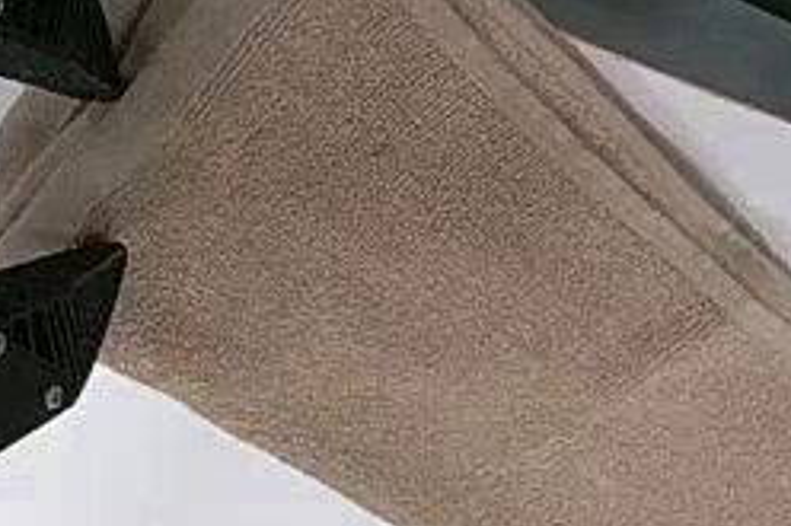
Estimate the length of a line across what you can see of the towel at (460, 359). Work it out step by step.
True size: about 17.8 cm
Opposite edges: (341, 490), (660, 142)
Size in pixels = sqrt((660 - 341)^2 + (490 - 142)^2) = 472 px
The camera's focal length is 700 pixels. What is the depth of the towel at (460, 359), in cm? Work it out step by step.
Distance = focal length * true size / size in pixels = 700 * 17.8 / 472 = 26.4 cm
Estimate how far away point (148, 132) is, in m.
0.198
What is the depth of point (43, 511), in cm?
31.1
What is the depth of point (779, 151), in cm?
23.5
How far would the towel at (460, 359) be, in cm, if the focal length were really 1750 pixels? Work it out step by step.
Distance = focal length * true size / size in pixels = 1750 * 17.8 / 472 = 66.0 cm
